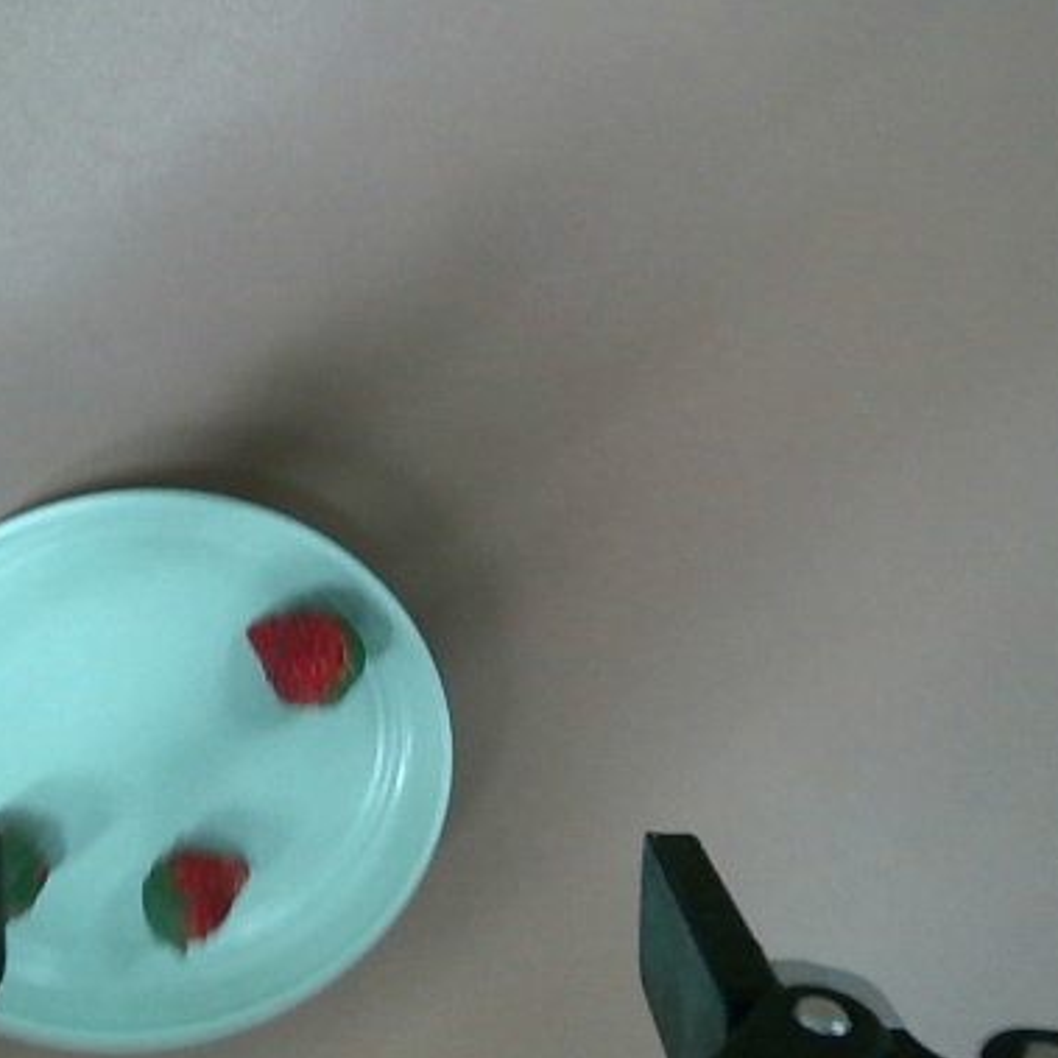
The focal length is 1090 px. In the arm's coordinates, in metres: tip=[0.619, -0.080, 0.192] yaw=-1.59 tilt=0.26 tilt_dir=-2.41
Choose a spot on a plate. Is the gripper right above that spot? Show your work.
Plate: at (51, 662)
Going straight down, the gripper lands at: (252, 478)
Error right in the image ~ -0.068 m
Error up in the image ~ -0.055 m
Image right, in the arm's axes = (cos(yaw), sin(yaw)) = (cos(-1.59), sin(-1.59)) = (-0.019, -1.000)
Image up, in the arm's axes = (-sin(yaw), cos(yaw)) = (1.000, -0.019)
Move = error right * image right + error up * image up = -0.068 * (-0.019, -1.000) + (-0.055) * (1.000, -0.019) = (-0.054, 0.069) m
New position = tip + move = (0.619, -0.080) + (-0.054, 0.069) = (0.565, -0.011) m
Length of the move = sqrt((-0.054)**2 + 0.069**2) = 0.088 m
Lined up (within 0.02 m)? 0.088 >= 0.02, so no
